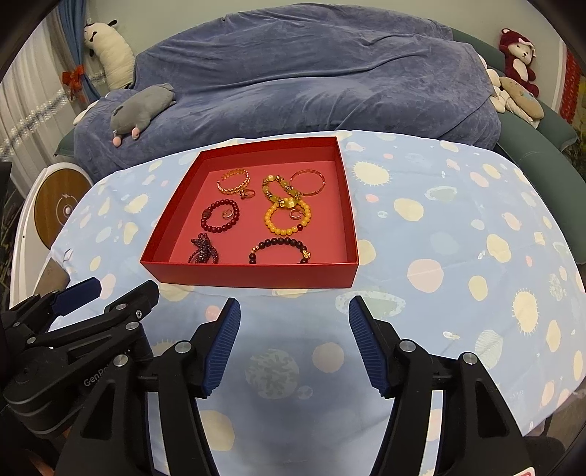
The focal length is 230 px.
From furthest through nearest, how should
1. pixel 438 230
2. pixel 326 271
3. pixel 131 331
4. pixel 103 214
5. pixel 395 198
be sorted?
pixel 103 214 → pixel 395 198 → pixel 438 230 → pixel 326 271 → pixel 131 331

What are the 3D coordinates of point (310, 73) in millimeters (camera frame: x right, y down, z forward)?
(81, -877, 909)

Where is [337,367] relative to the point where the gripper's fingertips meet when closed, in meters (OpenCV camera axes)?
(0.038, 0.076, 0.058)

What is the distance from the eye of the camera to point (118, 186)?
443 mm

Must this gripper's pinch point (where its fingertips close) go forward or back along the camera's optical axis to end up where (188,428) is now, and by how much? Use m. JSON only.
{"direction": "back", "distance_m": 0.089}

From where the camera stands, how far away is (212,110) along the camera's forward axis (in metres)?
0.795

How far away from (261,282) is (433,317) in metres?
0.188

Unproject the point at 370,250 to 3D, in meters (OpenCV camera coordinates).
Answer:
(0.089, 0.005, 0.258)

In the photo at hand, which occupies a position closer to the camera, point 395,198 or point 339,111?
point 395,198

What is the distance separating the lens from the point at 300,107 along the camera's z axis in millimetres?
745

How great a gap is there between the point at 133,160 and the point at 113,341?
3.730 ft

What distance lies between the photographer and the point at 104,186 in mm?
464

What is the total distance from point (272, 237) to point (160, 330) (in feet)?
0.588

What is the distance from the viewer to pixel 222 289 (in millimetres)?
247

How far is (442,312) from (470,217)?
174mm

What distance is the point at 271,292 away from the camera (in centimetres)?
24.1

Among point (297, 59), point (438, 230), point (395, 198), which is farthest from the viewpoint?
point (297, 59)

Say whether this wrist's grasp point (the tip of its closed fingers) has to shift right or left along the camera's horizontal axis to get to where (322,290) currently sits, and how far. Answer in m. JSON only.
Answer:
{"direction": "right", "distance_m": 0.028}

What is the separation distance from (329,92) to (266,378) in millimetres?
937

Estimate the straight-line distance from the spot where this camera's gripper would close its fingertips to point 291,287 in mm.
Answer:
109

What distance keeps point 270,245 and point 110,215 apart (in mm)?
391

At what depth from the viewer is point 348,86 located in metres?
0.793

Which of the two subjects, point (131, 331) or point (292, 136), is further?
point (292, 136)

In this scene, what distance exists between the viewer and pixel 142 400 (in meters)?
0.054

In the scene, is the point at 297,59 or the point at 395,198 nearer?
the point at 395,198

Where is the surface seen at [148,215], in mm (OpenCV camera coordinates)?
(-265, -56, 349)

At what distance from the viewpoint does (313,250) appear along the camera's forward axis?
0.267 m
